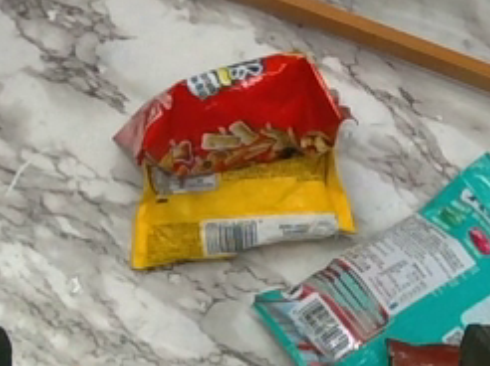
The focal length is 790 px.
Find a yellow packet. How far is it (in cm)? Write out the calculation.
Pixel: (291, 199)
Endpoints: (136, 218), (346, 200)
Apparent size = sqrt((346 - 136)**2 + (218 - 200)**2) = 211 px
True size ~ 12.0 cm
Distance = focal length * true size / apparent size = 790 * 12.0 / 211 = 44.9 cm
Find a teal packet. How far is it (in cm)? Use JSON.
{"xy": [477, 259], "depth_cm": 42.6}
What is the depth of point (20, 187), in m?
0.464
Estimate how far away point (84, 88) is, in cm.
49.4
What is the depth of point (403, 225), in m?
0.441
